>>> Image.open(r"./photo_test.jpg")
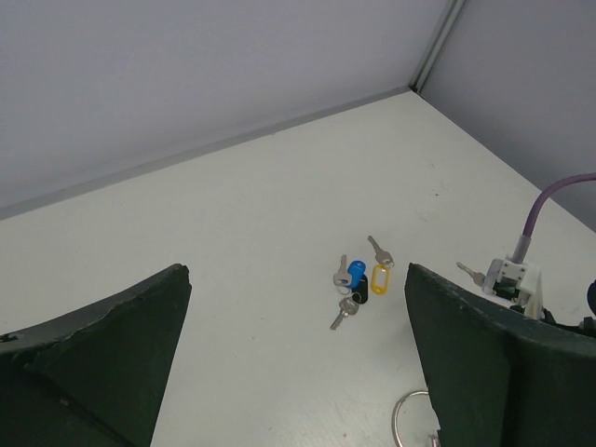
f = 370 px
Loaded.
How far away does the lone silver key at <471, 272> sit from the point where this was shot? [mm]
about 554 mm
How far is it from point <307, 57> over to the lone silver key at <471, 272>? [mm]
about 446 mm
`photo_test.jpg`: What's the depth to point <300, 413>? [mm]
about 394 mm
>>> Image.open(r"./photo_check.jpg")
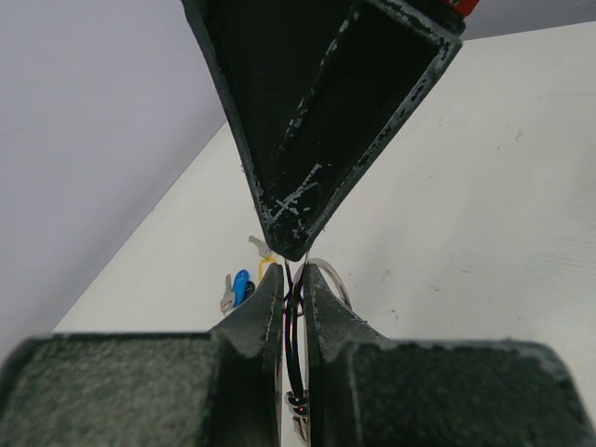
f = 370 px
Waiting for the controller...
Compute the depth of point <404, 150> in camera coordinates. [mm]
about 451 mm
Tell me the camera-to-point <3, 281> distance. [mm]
about 529 mm
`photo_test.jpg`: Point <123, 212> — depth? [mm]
about 508 mm
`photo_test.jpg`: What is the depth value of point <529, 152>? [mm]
about 760 mm
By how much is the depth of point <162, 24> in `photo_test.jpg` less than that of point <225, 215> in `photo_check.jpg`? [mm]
99 mm
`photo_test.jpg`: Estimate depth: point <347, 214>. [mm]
about 582 mm
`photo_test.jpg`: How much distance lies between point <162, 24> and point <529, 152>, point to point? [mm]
about 732 mm
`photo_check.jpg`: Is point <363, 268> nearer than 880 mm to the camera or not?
yes
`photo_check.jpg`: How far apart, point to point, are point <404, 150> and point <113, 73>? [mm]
about 483 mm
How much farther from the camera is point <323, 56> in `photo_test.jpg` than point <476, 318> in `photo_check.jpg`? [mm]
354 mm
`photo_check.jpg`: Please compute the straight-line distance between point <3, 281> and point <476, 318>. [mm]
about 623 mm
